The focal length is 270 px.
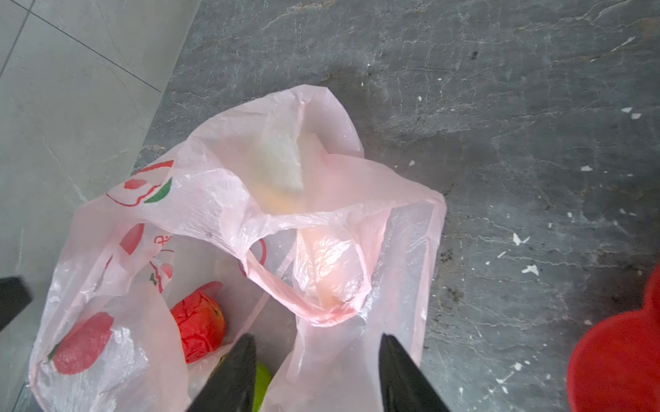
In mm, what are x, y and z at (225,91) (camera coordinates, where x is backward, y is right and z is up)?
(-426, -170, 175)

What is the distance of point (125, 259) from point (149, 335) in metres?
0.064

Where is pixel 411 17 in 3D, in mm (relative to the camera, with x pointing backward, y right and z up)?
(-317, 97, 212)

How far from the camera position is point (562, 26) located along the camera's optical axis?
25.5 cm

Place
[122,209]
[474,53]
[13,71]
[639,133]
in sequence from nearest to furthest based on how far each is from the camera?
[122,209] → [639,133] → [474,53] → [13,71]

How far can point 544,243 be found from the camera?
236mm

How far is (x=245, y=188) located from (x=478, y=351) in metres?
0.231

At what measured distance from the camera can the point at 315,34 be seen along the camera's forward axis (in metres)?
0.371

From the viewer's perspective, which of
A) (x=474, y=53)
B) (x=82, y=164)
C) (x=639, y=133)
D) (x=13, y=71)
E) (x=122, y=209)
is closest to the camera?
(x=122, y=209)

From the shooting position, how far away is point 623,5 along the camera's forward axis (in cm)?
24.0

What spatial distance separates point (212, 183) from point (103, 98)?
0.497m

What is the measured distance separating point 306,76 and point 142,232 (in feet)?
0.876

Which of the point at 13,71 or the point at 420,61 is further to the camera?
the point at 13,71

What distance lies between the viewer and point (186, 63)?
485 millimetres

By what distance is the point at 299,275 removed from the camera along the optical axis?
0.871 feet

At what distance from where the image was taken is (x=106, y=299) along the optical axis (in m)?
0.218

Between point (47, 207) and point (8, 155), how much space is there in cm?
10.0

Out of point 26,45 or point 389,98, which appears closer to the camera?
point 389,98

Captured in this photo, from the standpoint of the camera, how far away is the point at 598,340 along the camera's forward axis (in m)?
0.179

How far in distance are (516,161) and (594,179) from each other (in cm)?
5.4

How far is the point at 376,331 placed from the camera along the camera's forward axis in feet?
0.788

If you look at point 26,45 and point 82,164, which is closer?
point 26,45

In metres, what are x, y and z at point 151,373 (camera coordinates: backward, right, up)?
(-0.217, -0.142, -0.125)
